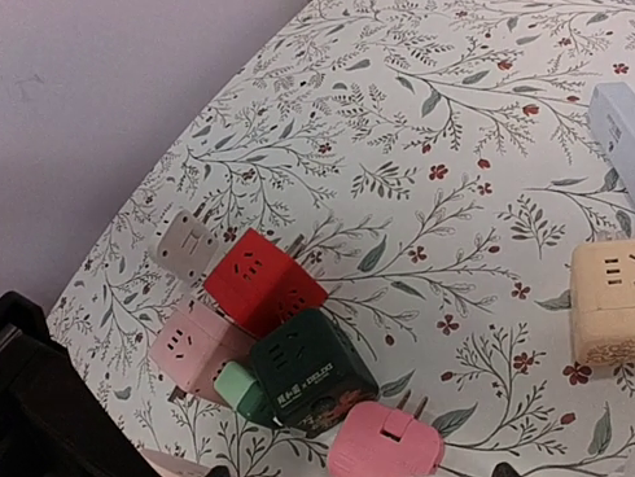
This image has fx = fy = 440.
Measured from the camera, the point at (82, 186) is 56.6 centimeters away.
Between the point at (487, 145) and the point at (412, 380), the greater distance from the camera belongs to the point at (487, 145).
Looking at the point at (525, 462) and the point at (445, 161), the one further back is the point at (445, 161).
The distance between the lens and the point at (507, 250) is 29.3 centimeters.
